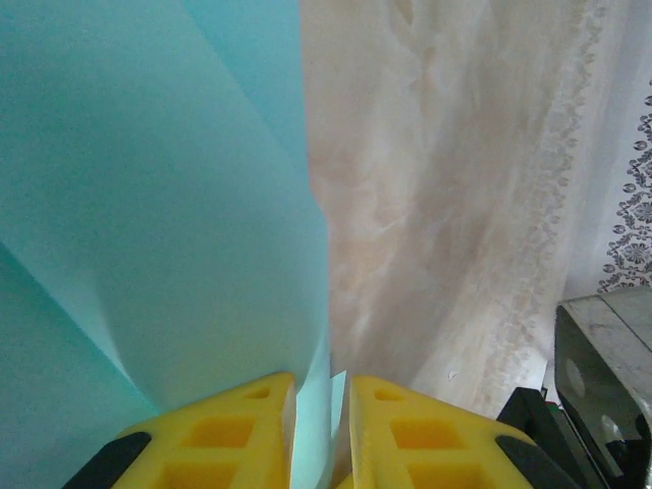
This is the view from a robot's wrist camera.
Where along the depth axis is the paper plane located at (152, 204), counting from the camera? Tell me briefly. Maybe 6.3 centimeters.
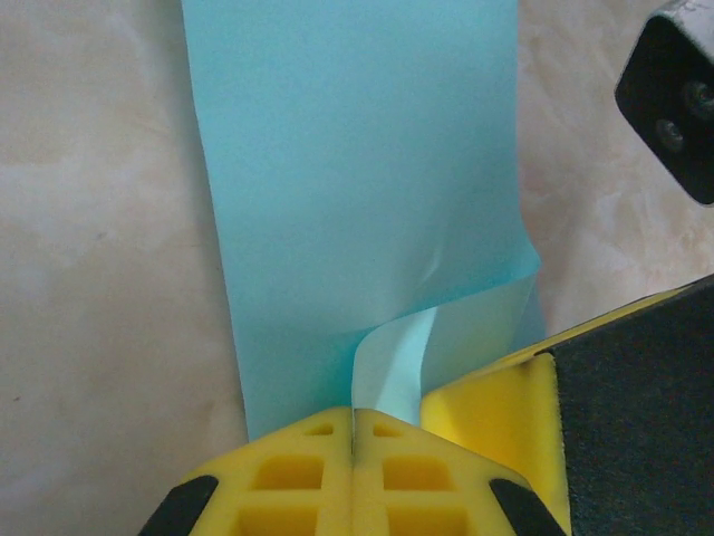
Where along the depth axis is the paper located at (357, 168), counting from the camera? Tell me briefly. Maybe 10.7 centimeters.
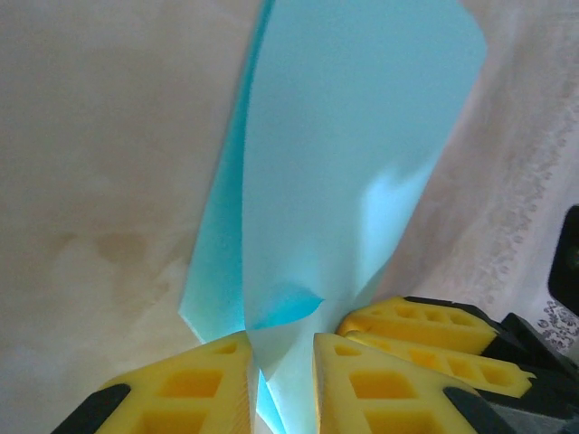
Where along the depth axis is the spot at pixel (432, 141), counting from the camera? Tell me briefly. Maybe 14.8 centimeters.
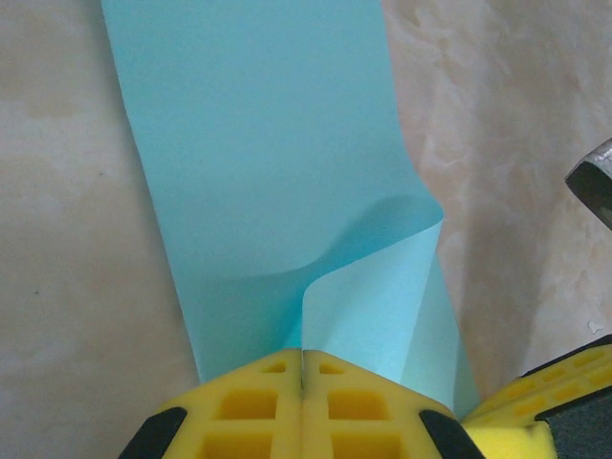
Where along the depth axis is the turquoise sheet located at (258, 163), counting from the camera? Tell me briefly. Maybe 11.0 centimeters.
